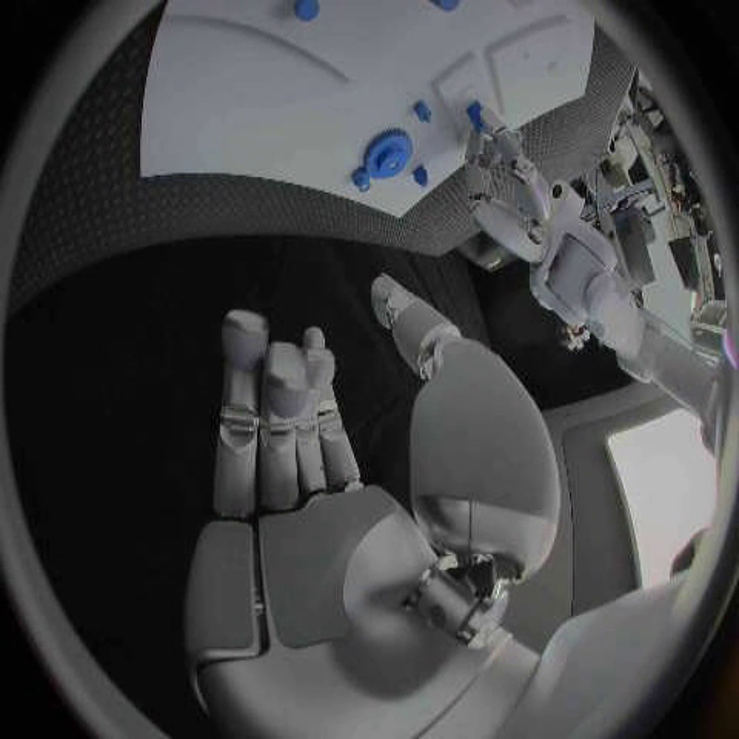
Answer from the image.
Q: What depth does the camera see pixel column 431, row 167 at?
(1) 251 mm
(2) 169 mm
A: 1
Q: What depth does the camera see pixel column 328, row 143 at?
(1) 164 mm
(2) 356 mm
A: 1
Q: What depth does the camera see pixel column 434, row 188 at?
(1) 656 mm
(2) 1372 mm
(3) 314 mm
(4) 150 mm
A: 3
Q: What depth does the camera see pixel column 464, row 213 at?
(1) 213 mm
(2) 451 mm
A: 2
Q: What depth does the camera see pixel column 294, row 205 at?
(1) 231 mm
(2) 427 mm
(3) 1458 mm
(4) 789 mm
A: 1
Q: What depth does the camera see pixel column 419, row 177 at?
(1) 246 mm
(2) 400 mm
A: 1
